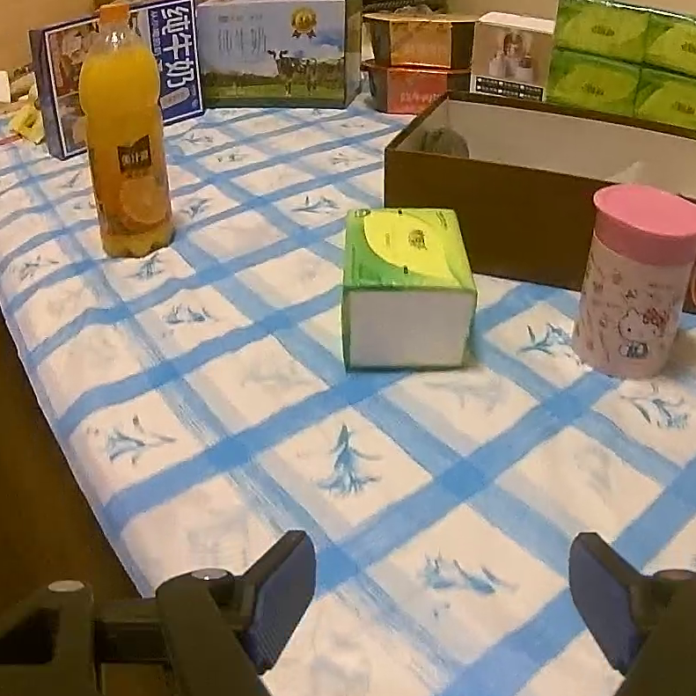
Suppose the frame gets spun around a half turn. Would the orange juice bottle located at [115, 79] then be to the right or left of the green tissue pack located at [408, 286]?
right

If the photo is trimmed a little at a time from the bottom, which of the orange juice bottle located at [115, 79] or the pink-lidded Hello Kitty cup gets cut off first?
the pink-lidded Hello Kitty cup

If a box is put right beside the pink-lidded Hello Kitty cup on its right-hand side in the picture, is it horizontally closer to the green tissue pack than the pink-lidded Hello Kitty cup is?
no

If the image were rotated 180 degrees in its own plane, which side of the pink-lidded Hello Kitty cup would the orange juice bottle located at [115, 79] be on, left or right?
right

Relative to the dark brown box located at [531, 174], is steering to the right a move away from or toward it?
toward

